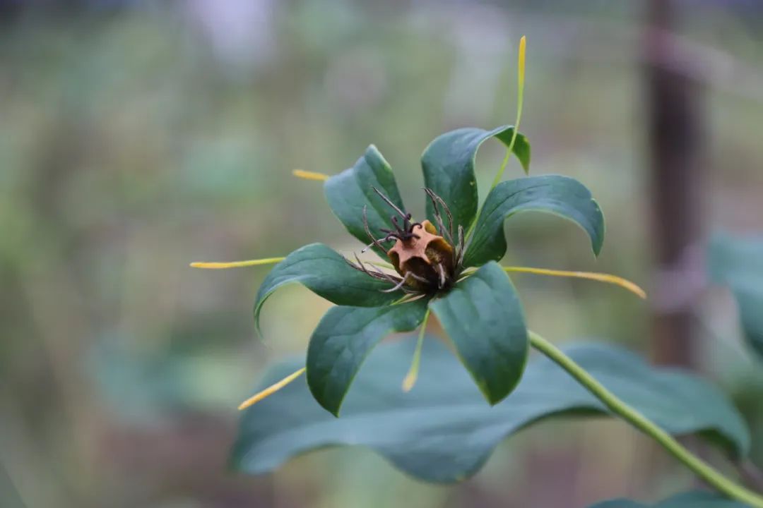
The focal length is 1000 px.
the broad dark green leaf at (464, 413) measured width: 4 cm
the yellow thread-like petal at (518, 111) camera depth: 22 cm
estimated depth of the brown seed capsule: 21 cm
the yellow thread-like petal at (518, 111) ↔ the brown seed capsule at (423, 258) distance: 4 cm
approx. length of the flower: 9 cm
the broad dark green leaf at (464, 413) range from camera: 29 cm
